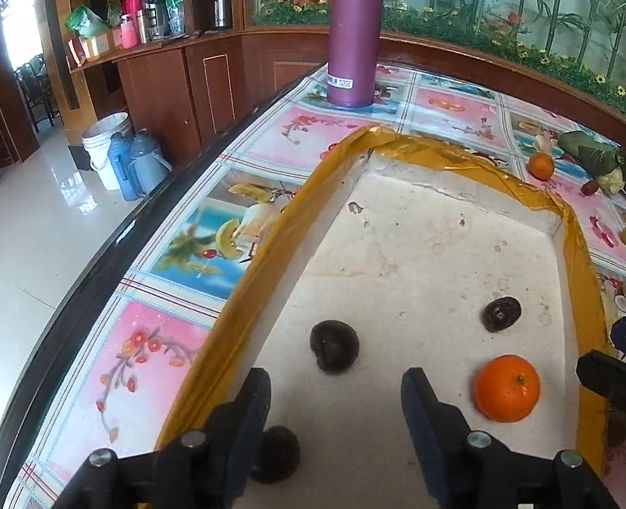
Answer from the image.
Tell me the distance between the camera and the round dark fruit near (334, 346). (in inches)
6 inches
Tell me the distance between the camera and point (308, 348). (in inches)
7 inches
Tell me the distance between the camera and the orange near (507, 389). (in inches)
5 inches
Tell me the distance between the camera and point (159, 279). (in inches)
8 inches
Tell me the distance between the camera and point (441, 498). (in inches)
2 inches
